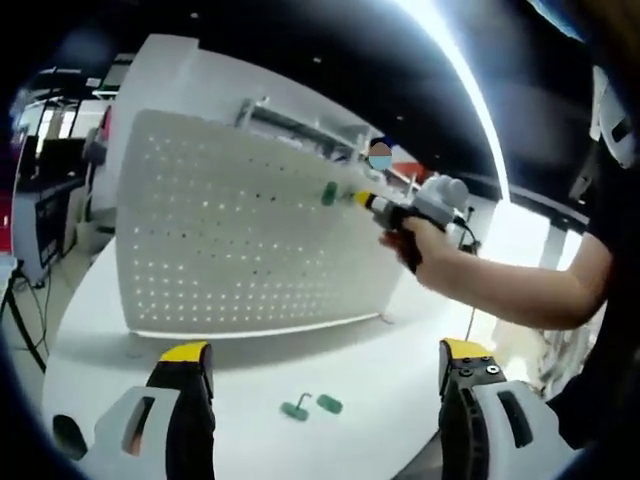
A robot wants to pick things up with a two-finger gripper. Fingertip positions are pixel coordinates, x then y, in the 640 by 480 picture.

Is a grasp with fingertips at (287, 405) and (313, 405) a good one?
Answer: Yes

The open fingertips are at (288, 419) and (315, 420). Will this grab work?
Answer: No

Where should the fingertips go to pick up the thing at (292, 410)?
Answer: [[286, 401], [311, 408]]

